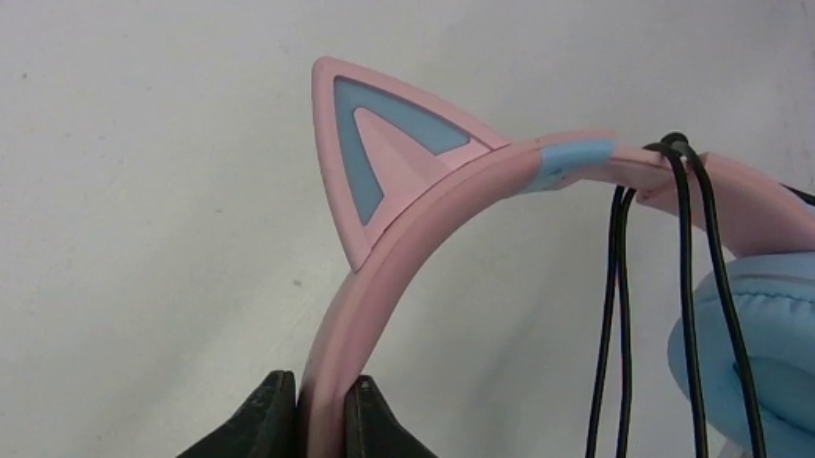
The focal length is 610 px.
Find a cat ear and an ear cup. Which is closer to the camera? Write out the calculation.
Cat ear: pixel (390, 139), depth ~ 14.4 cm
Ear cup: pixel (786, 296), depth ~ 16.8 cm
Depths: 14.4 < 16.8
Answer: cat ear
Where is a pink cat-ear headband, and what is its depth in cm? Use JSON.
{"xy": [410, 164], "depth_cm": 14.3}
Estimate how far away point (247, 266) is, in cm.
35.7
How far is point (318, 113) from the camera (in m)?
0.144
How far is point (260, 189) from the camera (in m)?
0.370
